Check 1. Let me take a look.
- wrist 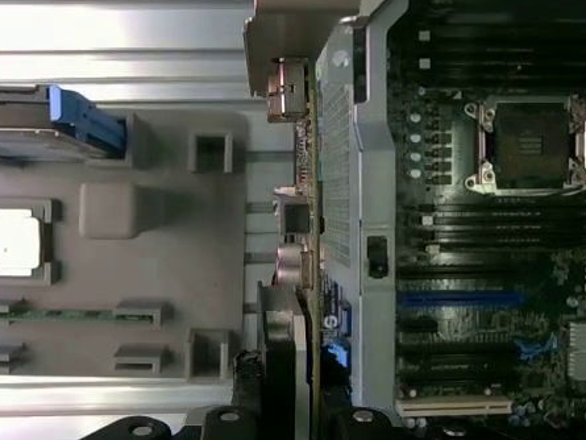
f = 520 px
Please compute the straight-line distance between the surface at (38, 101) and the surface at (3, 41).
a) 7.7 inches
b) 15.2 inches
a) 7.7 inches

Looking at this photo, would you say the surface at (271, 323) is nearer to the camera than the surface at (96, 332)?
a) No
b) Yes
b) Yes

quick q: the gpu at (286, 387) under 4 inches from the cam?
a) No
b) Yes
a) No

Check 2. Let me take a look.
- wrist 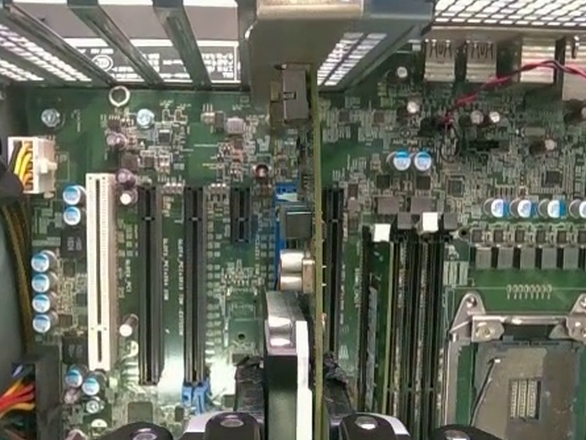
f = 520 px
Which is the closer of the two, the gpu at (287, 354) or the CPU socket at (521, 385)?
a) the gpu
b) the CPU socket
a) the gpu

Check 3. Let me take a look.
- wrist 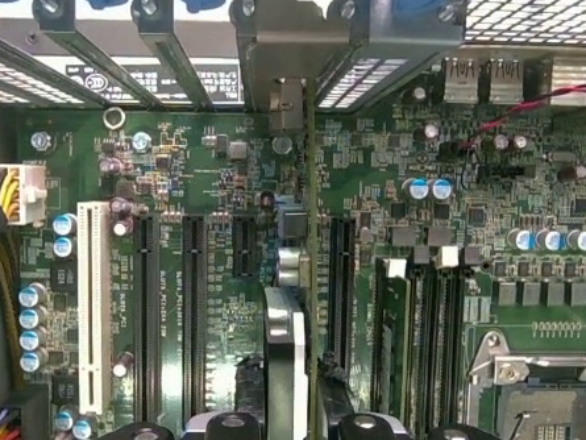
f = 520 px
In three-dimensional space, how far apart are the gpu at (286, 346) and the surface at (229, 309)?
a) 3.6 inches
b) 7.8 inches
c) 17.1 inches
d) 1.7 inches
a) 3.6 inches

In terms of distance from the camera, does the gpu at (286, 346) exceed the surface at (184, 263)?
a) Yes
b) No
b) No

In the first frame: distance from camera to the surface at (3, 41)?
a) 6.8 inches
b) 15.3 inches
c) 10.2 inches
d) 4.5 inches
b) 15.3 inches

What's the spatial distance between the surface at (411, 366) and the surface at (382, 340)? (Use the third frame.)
0.7 inches

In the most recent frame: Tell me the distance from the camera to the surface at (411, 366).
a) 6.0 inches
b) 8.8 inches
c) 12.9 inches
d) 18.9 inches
b) 8.8 inches

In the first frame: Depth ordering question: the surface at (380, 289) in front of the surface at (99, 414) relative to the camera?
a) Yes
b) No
a) Yes

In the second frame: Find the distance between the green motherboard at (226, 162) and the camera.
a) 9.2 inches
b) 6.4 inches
a) 9.2 inches

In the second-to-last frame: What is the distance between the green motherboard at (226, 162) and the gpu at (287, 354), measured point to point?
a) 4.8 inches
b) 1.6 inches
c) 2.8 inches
a) 4.8 inches

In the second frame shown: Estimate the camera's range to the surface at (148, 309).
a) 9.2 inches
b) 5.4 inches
a) 9.2 inches

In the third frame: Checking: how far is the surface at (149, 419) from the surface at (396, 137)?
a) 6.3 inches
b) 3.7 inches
a) 6.3 inches

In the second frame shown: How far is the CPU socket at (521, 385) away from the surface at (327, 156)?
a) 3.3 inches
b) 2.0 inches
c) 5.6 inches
c) 5.6 inches

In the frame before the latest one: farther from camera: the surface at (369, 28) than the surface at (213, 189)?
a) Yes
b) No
b) No

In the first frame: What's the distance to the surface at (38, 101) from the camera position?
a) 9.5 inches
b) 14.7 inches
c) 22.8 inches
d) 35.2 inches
a) 9.5 inches

